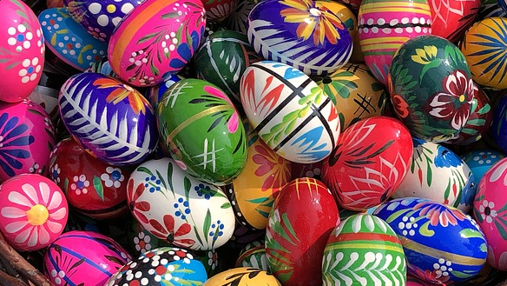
Input: depth from camera for the red wooden egg at <299, 233>
(Unit: centimeters)
Output: 47.5
Input: how far away is the red wooden egg at <299, 233> from point <271, 172>
(Unit: centimeters)
Output: 4.3
Input: How far is point <271, 172> from where the picture was taken? (Unit: centimeters)
Output: 50.5
Input: Measure the painted easter egg at <364, 277> to the blue egg with white flower at <435, 240>, straight line. (Unit: centimeters)
Output: 4.5
Input: i need the depth for the painted easter egg at <364, 277>
(Unit: centimeters)
Output: 44.2
